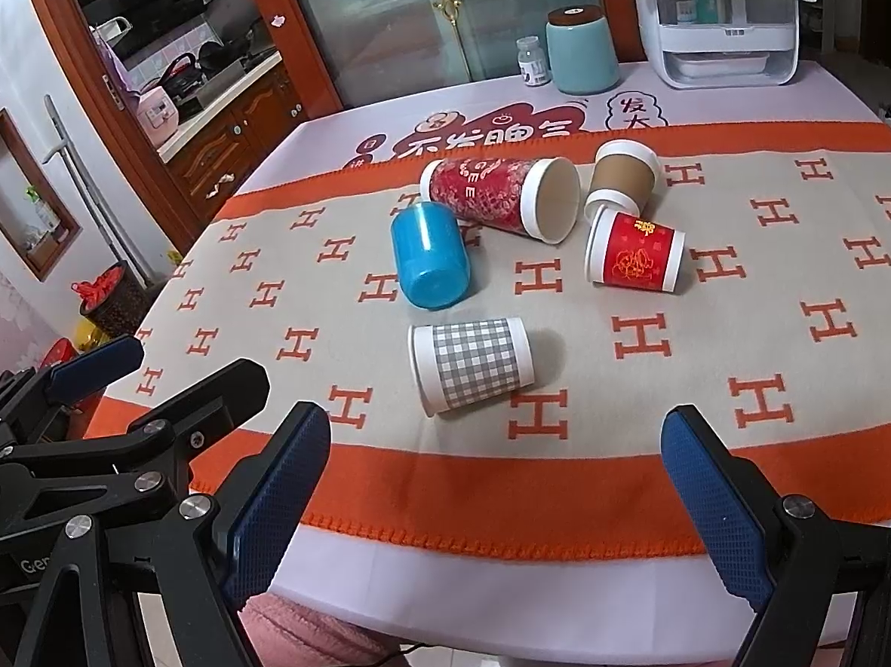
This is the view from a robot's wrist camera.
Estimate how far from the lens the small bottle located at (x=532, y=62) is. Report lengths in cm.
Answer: I'd say 75.1 centimetres.
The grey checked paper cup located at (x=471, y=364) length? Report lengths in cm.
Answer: Roughly 8.7 centimetres.
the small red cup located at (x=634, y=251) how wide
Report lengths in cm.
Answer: I'd put it at 8.0 centimetres.
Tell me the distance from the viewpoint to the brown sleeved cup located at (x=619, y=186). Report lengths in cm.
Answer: The depth is 43.3 centimetres.
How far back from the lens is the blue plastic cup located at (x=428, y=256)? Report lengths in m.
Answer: It's roughly 0.429 metres from the lens.
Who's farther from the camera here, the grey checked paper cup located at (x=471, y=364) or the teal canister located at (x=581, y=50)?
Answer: Probably the teal canister.
